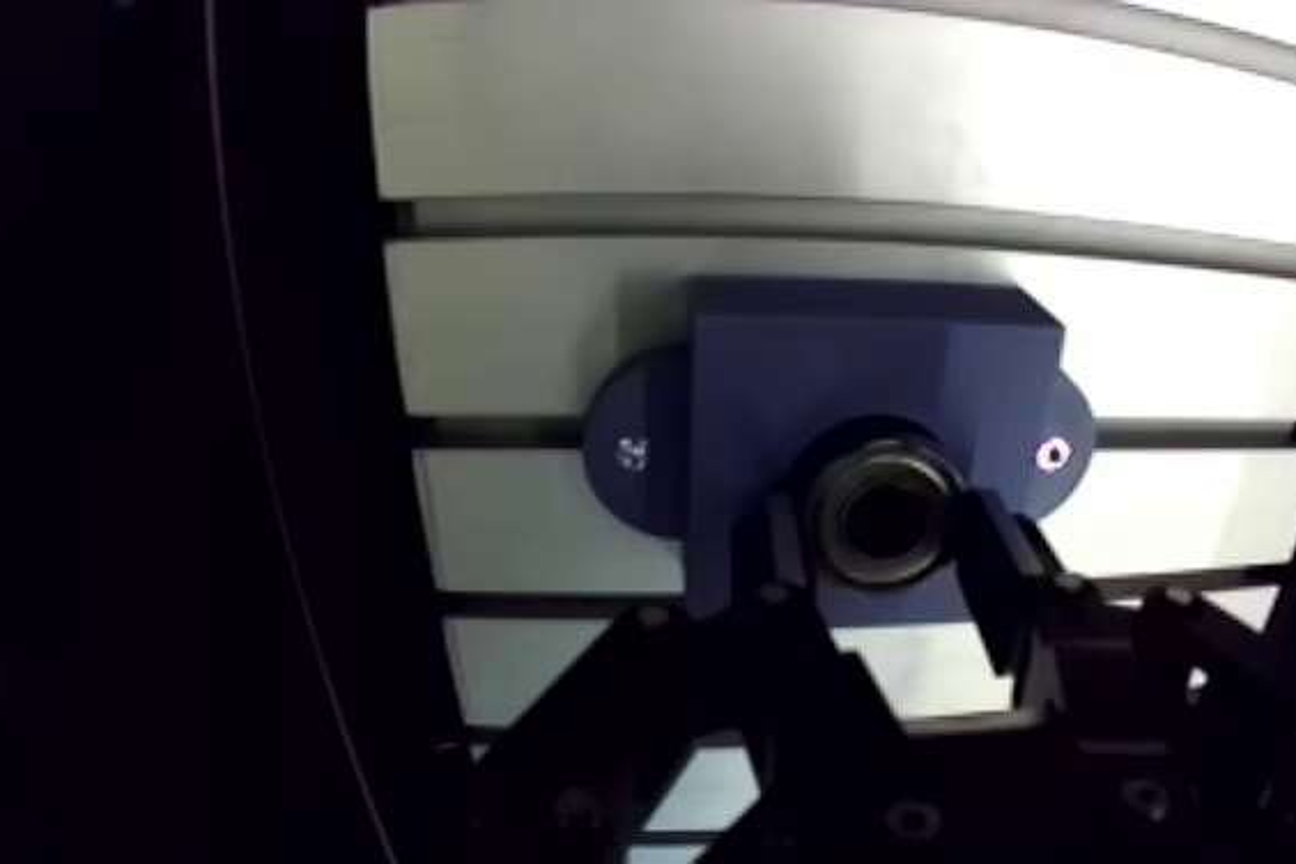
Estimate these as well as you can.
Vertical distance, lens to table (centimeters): 17.8
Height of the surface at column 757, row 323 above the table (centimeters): 2.3
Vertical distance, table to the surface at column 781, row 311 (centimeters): 2.1
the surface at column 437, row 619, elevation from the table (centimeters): 0.0
